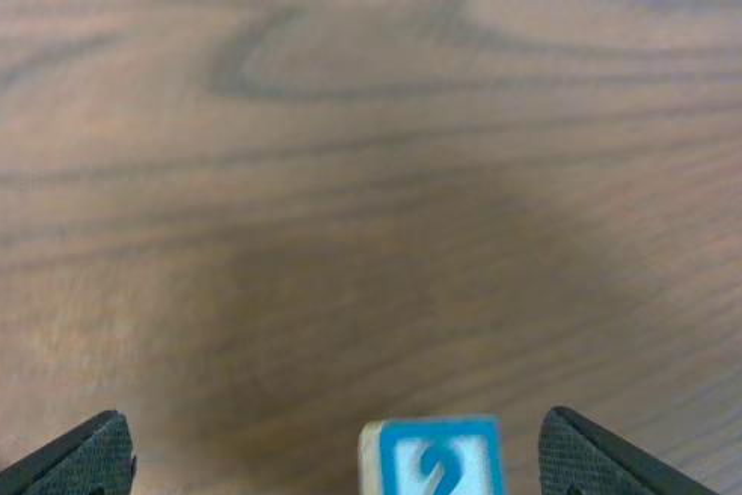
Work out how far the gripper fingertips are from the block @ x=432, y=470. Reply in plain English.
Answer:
About 1.3 in straight-line.
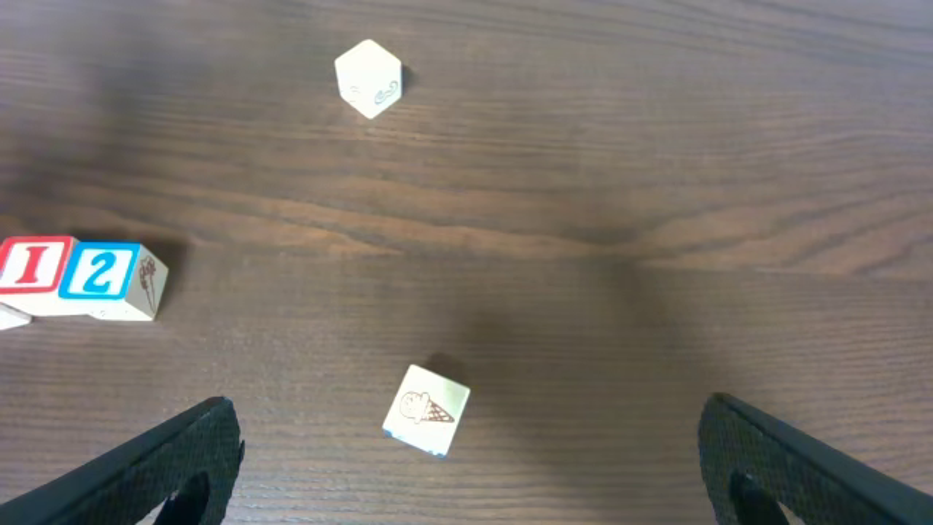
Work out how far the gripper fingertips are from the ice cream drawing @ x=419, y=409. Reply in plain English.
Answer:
About 4.7 in straight-line.
